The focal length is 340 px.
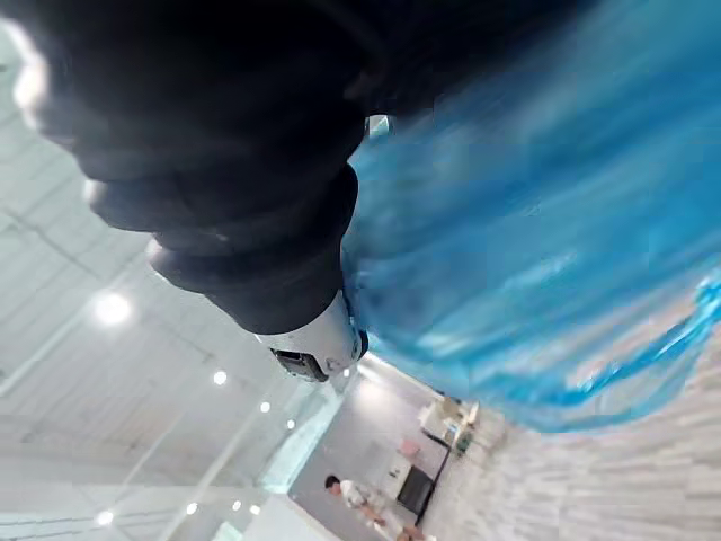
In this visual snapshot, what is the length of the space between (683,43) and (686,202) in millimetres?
84

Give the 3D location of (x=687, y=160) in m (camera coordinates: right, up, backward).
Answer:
(0.184, 0.067, -0.182)

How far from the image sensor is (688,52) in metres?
0.160

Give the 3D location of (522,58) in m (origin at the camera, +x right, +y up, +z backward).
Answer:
(0.086, 0.114, -0.171)

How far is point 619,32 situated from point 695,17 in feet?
0.133

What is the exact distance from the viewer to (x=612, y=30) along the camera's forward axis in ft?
0.521

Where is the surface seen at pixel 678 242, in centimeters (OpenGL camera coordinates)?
(19.8, 2.4, -20.2)

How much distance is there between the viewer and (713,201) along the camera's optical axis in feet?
0.624

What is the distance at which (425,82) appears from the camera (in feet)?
0.603

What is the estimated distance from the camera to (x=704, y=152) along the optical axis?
7.06 inches

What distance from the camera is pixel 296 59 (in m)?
0.126

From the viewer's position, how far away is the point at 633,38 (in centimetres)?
16.0

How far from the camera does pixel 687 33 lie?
0.515 feet

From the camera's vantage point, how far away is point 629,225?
200mm
